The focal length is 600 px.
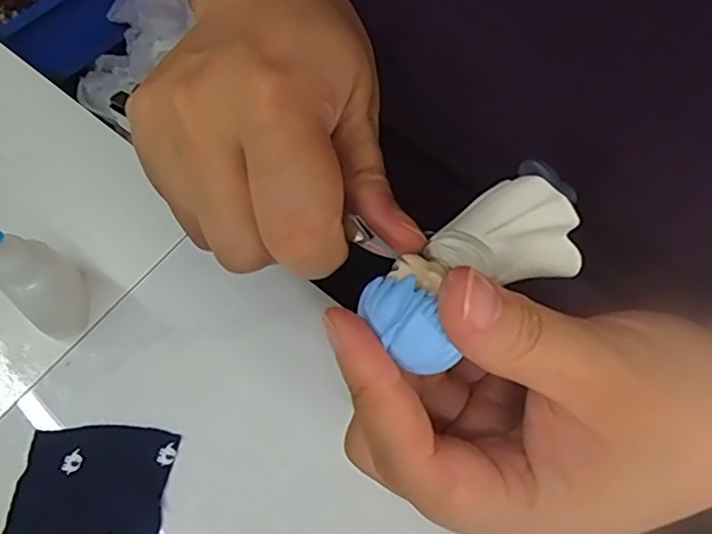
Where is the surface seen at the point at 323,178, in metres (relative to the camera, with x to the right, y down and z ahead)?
(-0.008, -0.021, 0.141)

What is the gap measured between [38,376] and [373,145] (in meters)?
0.199

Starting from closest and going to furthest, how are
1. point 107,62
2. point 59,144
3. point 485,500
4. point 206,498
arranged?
point 485,500 → point 206,498 → point 59,144 → point 107,62

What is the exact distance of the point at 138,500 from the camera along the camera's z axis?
9.72 inches

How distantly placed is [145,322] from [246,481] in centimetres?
8.6

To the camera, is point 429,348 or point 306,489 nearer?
point 429,348

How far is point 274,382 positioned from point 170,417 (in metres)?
0.048

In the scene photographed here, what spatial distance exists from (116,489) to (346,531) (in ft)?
0.314

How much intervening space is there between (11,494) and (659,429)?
23.8 cm

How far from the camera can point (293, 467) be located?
0.845 feet

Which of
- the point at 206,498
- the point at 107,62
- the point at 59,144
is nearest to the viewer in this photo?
the point at 206,498

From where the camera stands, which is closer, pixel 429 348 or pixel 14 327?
pixel 429 348

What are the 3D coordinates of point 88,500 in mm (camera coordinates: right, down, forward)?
(-111, 96, 245)

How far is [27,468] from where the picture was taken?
0.808ft

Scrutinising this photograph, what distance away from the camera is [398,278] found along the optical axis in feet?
0.476

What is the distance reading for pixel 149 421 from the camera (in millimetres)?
259

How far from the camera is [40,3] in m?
0.712

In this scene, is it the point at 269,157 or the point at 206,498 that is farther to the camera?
the point at 206,498

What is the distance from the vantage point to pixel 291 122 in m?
0.138

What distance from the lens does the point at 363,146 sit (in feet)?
0.533

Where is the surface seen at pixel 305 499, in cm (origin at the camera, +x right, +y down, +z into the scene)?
(-2.2, 9.4, 25.2)

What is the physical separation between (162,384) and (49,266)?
0.234ft

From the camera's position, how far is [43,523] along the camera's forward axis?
0.785 ft
